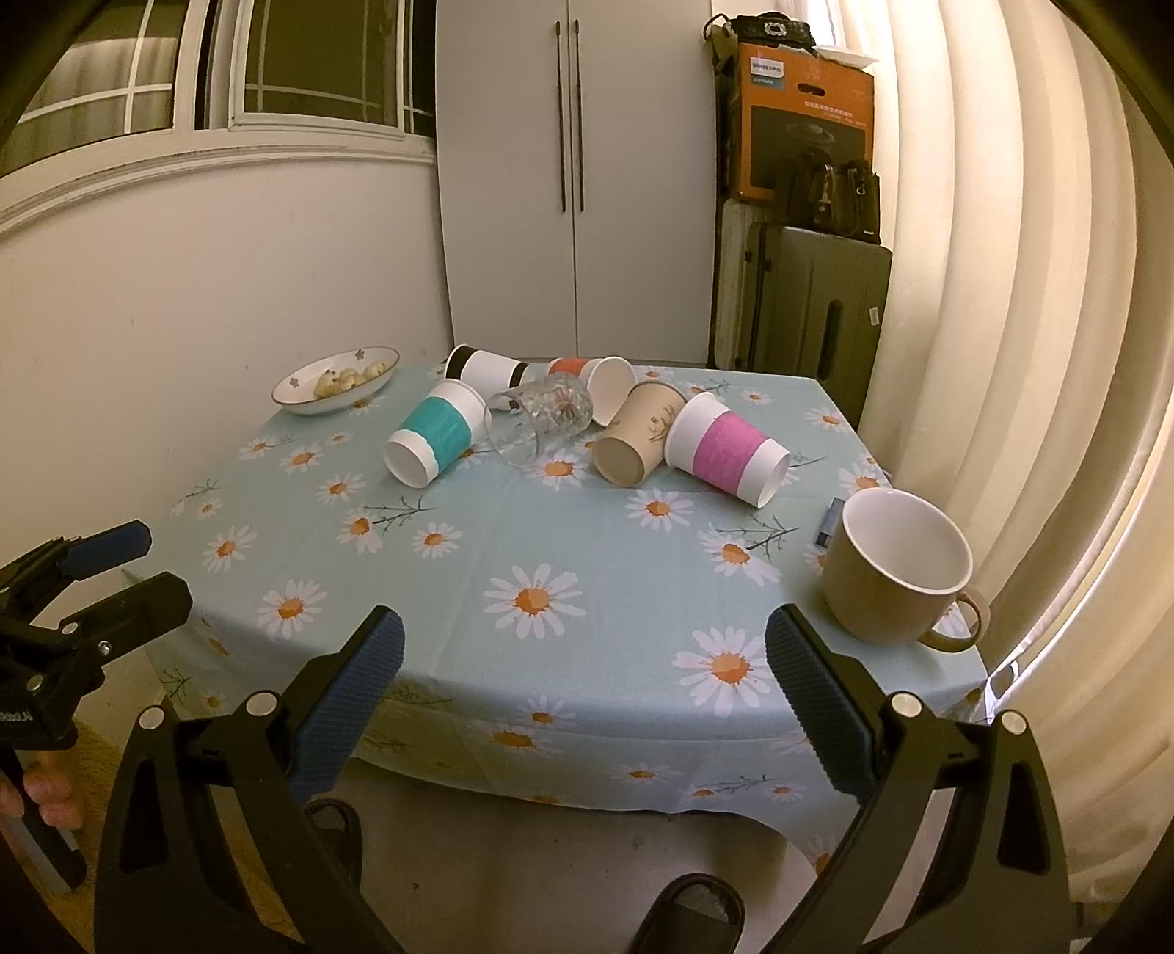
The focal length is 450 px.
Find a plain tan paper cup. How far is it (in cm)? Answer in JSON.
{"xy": [636, 444], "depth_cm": 36.1}
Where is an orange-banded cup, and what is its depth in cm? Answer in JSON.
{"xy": [596, 382], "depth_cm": 44.4}
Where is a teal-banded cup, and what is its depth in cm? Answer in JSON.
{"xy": [434, 442], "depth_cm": 38.0}
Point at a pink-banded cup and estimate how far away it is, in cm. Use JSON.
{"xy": [726, 448], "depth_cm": 34.4}
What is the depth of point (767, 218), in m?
1.042
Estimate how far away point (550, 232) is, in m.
1.435
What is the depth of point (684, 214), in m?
1.334
